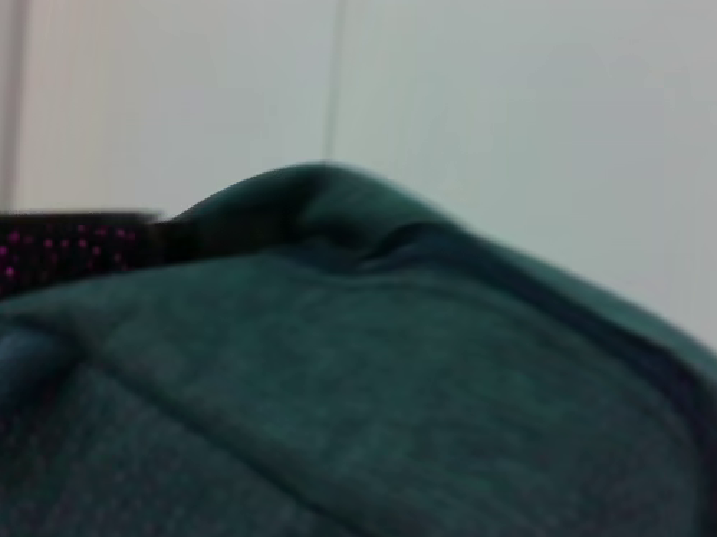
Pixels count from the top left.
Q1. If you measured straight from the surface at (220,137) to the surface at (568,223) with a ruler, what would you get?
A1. 34 centimeters

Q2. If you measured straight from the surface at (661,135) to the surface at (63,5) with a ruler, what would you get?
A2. 73 centimeters

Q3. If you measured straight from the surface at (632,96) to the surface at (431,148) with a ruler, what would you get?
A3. 13 centimeters

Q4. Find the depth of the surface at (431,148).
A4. 50 centimeters

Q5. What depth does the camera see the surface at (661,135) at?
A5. 39 centimeters

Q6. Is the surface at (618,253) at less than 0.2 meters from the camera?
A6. Nope

